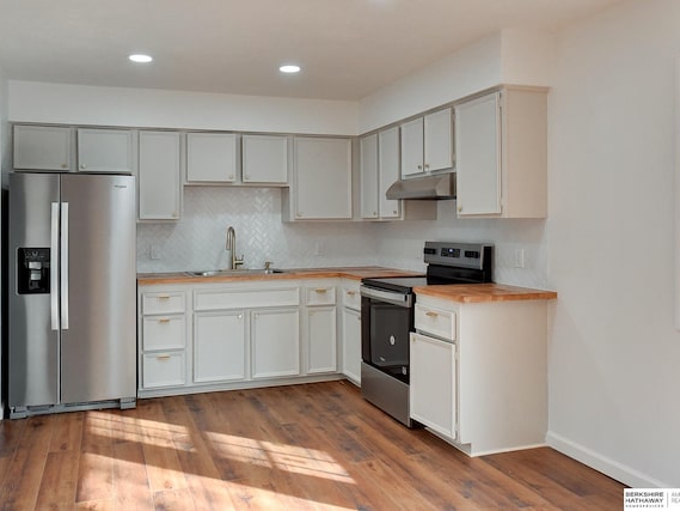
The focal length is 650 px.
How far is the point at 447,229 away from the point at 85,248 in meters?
2.57

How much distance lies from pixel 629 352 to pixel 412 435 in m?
1.37

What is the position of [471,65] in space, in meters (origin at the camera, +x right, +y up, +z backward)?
(0.79, 1.14, -3.87)

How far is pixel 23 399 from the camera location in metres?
4.30

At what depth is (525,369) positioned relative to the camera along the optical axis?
369 cm

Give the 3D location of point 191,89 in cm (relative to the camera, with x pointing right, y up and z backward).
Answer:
(-116, 130, -503)

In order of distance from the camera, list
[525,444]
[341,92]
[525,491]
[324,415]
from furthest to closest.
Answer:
[341,92] → [324,415] → [525,444] → [525,491]

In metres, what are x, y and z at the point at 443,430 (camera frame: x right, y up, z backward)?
(0.58, -0.98, -3.64)

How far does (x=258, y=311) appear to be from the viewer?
199 inches

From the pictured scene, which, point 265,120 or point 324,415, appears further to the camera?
point 265,120

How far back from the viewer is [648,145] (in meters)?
3.07

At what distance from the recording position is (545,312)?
374cm

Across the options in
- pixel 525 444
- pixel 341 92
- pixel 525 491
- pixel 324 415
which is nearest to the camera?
pixel 525 491

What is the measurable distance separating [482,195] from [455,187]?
350mm

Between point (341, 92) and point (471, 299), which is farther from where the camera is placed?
point (341, 92)

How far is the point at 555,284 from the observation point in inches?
145

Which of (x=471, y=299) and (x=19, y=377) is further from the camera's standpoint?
(x=19, y=377)

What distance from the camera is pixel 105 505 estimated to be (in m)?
2.91

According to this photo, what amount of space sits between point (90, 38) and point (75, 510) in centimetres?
254

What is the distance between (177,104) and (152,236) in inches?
43.5

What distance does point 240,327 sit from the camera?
5017 millimetres

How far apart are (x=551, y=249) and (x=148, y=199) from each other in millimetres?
3052

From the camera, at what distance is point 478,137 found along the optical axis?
3.84m
